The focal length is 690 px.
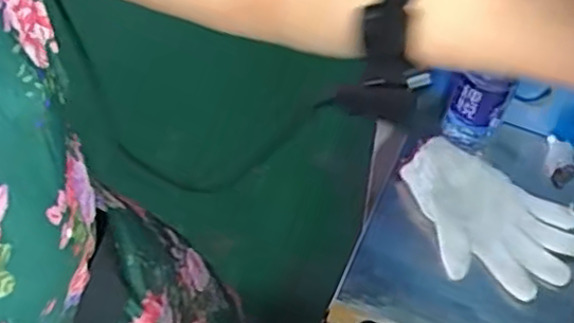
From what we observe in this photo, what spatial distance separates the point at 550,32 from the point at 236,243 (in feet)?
3.692

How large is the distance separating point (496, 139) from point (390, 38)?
1.557 ft

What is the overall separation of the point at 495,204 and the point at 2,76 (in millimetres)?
594

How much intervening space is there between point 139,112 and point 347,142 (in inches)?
29.97

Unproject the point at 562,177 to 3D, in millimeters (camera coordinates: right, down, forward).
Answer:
(308, 18, 768)

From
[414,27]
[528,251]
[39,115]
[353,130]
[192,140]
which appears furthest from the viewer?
[353,130]

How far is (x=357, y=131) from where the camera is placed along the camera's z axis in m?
1.367

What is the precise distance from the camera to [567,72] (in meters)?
0.367

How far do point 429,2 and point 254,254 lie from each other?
1088 millimetres

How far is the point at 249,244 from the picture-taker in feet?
4.709

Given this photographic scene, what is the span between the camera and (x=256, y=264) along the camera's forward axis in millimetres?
1426

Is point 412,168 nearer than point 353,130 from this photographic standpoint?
Yes

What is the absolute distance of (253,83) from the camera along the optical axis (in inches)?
24.37

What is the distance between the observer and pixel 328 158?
4.578 ft

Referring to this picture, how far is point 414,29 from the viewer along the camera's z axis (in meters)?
0.402

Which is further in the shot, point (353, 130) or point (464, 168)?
point (353, 130)

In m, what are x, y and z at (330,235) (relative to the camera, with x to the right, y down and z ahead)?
(0.089, 0.151, 1.397)

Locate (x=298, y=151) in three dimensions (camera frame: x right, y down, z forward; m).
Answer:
(0.023, -0.019, 1.413)

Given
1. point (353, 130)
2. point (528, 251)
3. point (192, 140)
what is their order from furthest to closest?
1. point (353, 130)
2. point (528, 251)
3. point (192, 140)

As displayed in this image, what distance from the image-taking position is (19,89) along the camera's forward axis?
26.7cm

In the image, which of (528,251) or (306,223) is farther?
(306,223)

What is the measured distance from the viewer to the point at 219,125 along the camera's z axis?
2.113 ft

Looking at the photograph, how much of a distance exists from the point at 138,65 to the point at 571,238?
1.556ft
